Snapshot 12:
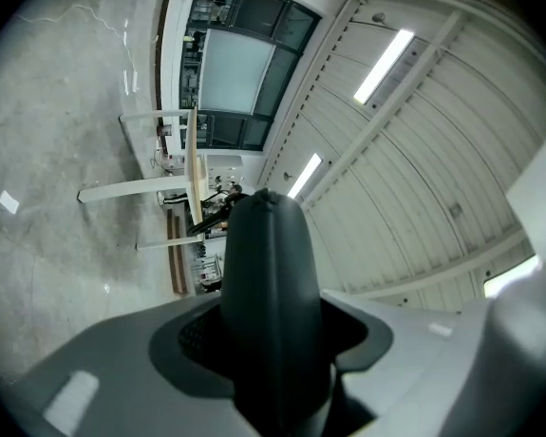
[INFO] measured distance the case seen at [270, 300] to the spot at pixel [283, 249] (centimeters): 2.9
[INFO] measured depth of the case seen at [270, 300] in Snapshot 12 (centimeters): 6.7
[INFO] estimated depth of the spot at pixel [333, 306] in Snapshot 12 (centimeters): 7.5
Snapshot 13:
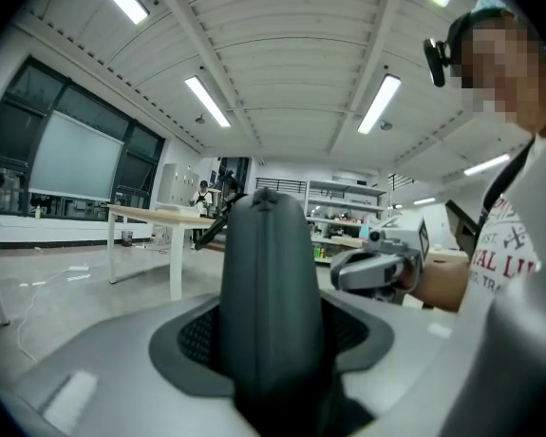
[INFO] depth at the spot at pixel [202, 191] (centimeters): 296.9
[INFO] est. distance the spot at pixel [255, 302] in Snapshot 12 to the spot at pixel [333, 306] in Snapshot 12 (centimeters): 4.7
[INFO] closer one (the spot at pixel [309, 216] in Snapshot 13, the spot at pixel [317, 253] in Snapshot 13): spot at pixel [317, 253] in Snapshot 13
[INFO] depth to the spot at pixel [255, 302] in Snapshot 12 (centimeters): 6.7
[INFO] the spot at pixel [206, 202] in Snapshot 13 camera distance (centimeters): 288.1
